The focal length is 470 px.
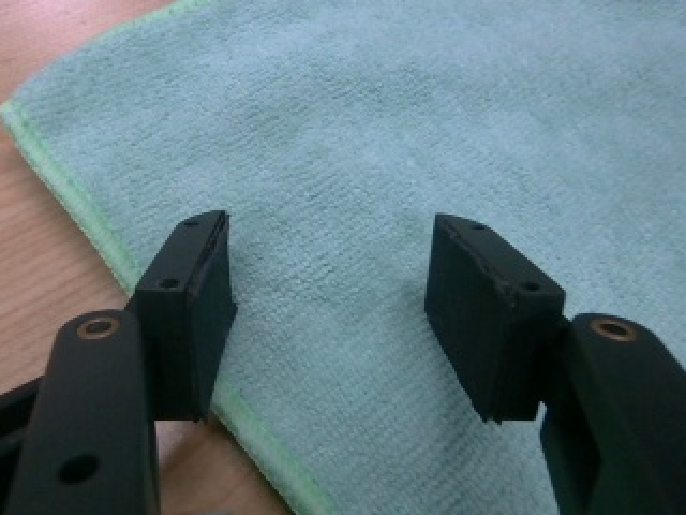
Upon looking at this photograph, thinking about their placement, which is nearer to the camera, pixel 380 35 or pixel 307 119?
pixel 307 119

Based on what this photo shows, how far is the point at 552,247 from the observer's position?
11.3 cm

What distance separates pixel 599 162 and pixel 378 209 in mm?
71

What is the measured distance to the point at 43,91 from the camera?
0.339 ft

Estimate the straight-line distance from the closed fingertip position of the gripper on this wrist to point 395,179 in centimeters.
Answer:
2.4

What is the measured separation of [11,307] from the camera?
0.320ft

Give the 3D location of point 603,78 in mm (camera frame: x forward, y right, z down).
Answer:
(160, 85, -59)

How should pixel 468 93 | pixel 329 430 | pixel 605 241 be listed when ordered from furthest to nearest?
pixel 468 93, pixel 605 241, pixel 329 430

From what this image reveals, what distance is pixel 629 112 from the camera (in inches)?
6.02

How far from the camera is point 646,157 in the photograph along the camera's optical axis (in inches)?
5.58

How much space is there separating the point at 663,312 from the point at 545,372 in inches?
2.02

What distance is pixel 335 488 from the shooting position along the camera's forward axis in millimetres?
82

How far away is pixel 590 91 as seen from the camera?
0.155 metres

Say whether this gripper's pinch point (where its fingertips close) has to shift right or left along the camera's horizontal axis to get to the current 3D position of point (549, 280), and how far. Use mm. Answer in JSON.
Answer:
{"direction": "right", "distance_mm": 38}

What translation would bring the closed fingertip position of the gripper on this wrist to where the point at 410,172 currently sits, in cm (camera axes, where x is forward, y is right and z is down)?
(1.0, 2.2, -1.7)

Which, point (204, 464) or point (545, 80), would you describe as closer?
point (204, 464)

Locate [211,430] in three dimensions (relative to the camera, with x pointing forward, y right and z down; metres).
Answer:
(0.088, -0.026, 0.033)

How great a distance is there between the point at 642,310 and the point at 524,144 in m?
0.052

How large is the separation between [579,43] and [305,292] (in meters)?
0.140

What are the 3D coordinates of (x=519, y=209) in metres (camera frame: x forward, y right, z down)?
(0.119, 0.043, -0.012)

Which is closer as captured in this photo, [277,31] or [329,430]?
[329,430]

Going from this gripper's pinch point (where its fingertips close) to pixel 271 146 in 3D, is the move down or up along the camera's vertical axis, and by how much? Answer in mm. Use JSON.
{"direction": "up", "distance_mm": 23}

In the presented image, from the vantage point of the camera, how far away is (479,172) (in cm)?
12.3

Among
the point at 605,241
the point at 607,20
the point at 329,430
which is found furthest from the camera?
the point at 607,20

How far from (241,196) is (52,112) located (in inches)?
1.94

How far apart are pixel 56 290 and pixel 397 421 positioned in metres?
0.080

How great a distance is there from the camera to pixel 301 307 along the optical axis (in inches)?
3.74
